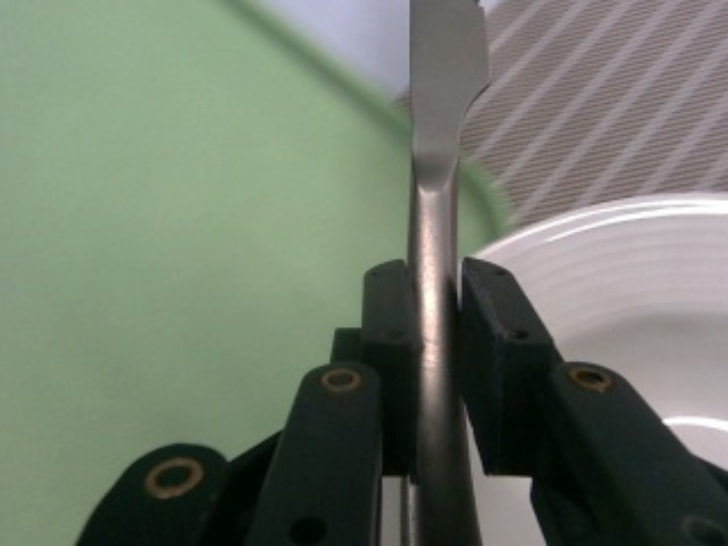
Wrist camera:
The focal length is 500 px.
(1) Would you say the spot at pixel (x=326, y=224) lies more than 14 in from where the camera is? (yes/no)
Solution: no
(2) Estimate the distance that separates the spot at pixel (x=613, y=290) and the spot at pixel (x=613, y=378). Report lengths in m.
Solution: 0.062 m
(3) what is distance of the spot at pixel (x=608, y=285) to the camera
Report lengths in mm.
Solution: 125 mm
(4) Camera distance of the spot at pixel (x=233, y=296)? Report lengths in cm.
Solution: 17.1 cm
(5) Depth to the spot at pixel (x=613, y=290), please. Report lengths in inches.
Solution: 4.9 in
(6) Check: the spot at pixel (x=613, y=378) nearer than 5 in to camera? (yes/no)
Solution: yes
